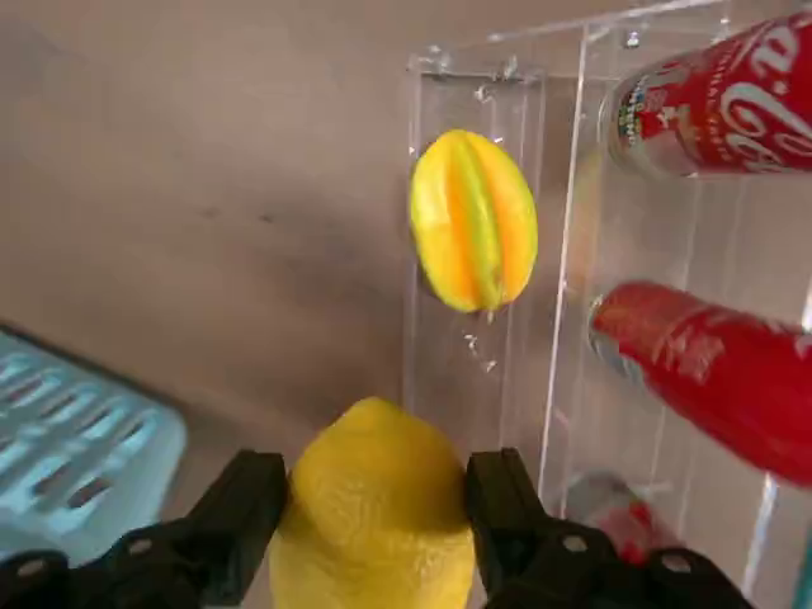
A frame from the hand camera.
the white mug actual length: Not in frame
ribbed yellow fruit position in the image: <475, 222>
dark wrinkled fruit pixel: Dark wrinkled fruit not visible
